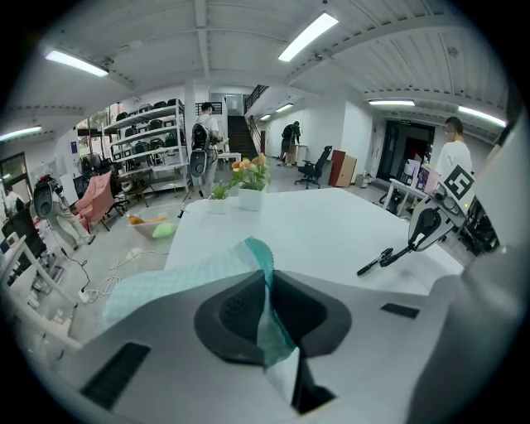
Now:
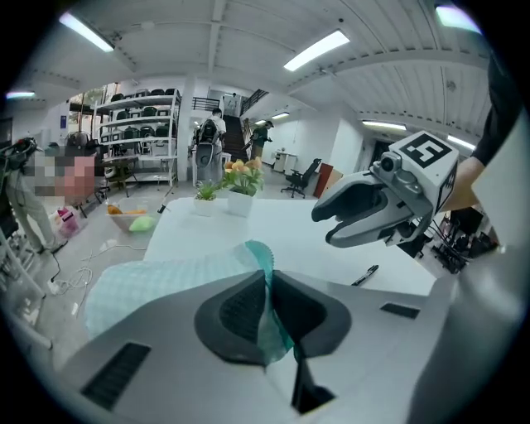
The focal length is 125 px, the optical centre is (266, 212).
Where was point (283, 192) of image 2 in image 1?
[297, 184]
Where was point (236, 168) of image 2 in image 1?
[243, 166]
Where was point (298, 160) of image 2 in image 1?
[309, 150]
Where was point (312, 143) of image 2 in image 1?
[321, 131]
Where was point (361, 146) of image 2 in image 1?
[372, 128]
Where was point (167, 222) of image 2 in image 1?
[186, 224]
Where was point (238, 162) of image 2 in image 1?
[244, 161]
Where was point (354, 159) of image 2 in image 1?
[366, 142]
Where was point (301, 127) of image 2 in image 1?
[307, 116]
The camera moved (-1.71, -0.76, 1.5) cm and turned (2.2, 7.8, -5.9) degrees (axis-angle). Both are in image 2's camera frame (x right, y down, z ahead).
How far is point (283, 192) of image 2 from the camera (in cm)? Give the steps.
Match in image 1: (297, 184)
Lens distortion: small
Corrected for the turn = (297, 184) rotated by (-2.2, -7.8, 5.9) degrees = (282, 192)
Parallax in x = 282 − 283 = -1 px, too small to triangulate
Estimated depth ≈ 322.1 cm
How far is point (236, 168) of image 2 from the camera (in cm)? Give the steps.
Match in image 1: (243, 166)
Lens distortion: small
Corrected for the turn = (243, 166) rotated by (-2.2, -7.8, 5.9) degrees = (230, 167)
Parallax in x = 230 − 236 = -6 px, too small to triangulate
Estimated depth ≈ 29.7 cm
